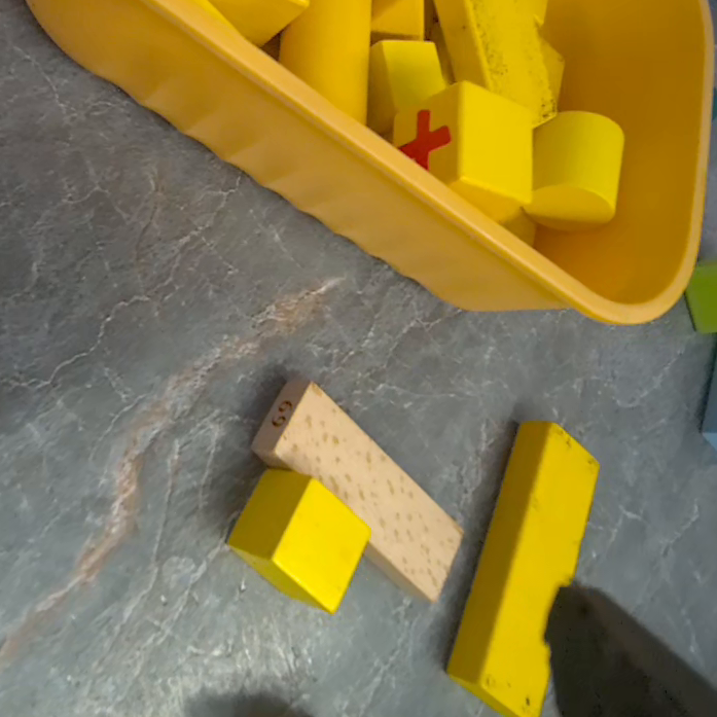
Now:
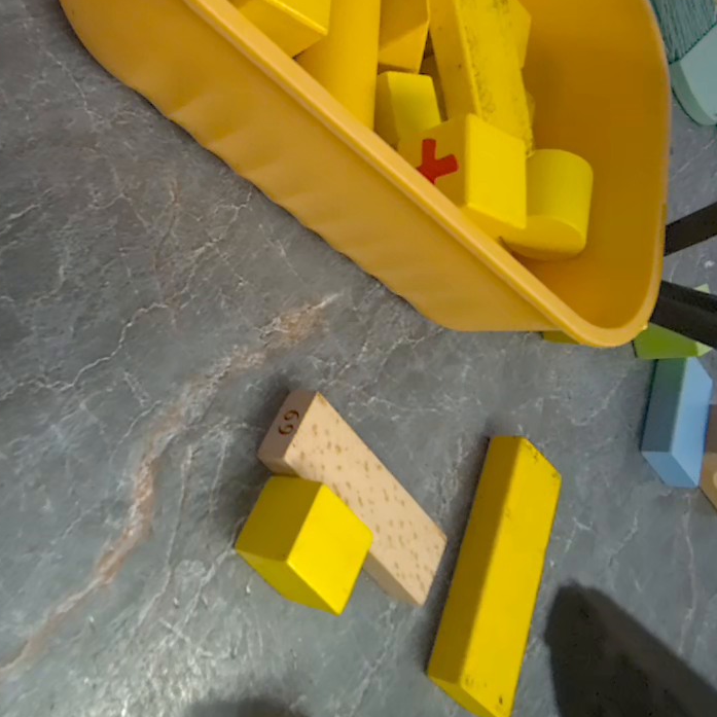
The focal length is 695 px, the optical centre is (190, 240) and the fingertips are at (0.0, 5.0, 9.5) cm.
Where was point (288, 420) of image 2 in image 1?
[281, 411]
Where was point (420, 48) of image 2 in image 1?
[420, 12]
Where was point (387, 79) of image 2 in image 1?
[382, 48]
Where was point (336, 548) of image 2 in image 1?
[329, 544]
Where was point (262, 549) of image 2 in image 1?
[251, 546]
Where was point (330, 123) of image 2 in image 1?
[296, 107]
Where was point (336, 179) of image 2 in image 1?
[317, 161]
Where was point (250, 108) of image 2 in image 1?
[217, 93]
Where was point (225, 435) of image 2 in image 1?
[216, 428]
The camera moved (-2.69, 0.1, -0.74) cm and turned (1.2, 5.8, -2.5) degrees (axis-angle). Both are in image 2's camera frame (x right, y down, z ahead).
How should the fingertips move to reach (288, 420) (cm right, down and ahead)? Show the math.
Match in image 1: (281, 411)
Lens distortion: small
With the camera's turn undone = (281, 411) rotated by (-1.2, -5.8, 2.5) degrees = (203, 427)
Parallax in x = 203 − 288 = -85 px
Pixels from centre = 203 − 190 = 13 px
Depth = (focal length × move right − pixels from centre × move ahead) ÷ parallax = (695 × (-2.69) − 13 × (-0.74)) ÷ (-85) = (-1869.55 − (-9.62)) ÷ (-85) = -1859.93 ÷ (-85) = 21.9 cm
Right of the camera ≈ 3.1 cm
Down from the camera ≈ 5.3 cm
Offset = (right, down, depth) − fingertips = (3.1, 5.3, 21.9) − (0.0, 5.0, 9.5) = (3.1, 0.3, 12.4) cm
Would the fingertips close on that exact spot? no
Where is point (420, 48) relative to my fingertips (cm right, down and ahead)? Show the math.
Match in image 1: (420, 12)
Lens distortion: small
With the camera's turn undone = (420, 12) rotated by (-1.2, -5.8, 2.5) degrees = (352, 43)
Parallax in x = 352 − 420 = -68 px
Pixels from centre = 352 − 190 = 162 px
Depth = (focal length × move right − pixels from centre × move ahead) ÷ parallax = (695 × (-2.69) − 162 × (-0.74)) ÷ (-68) = (-1869.55 − (-119.88)) ÷ (-68) = -1749.67 ÷ (-68) = 25.7 cm
Right of the camera ≈ 8.5 cm
Down from the camera ≈ -6.7 cm
Offset = (right, down, depth) − fingertips = (8.5, -6.7, 25.7) − (0.0, 5.0, 9.5) = (8.5, -11.7, 16.2) cm
Would the fingertips close on that exact spot? no
